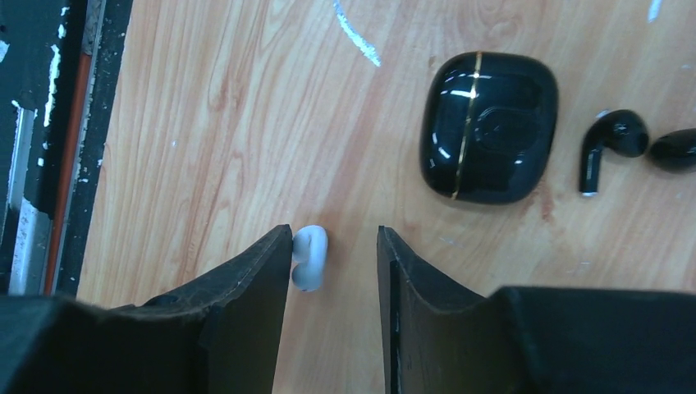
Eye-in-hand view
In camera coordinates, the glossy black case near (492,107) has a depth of 117 mm.
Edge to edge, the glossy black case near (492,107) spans 43 mm.
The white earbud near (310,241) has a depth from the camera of 153 mm.
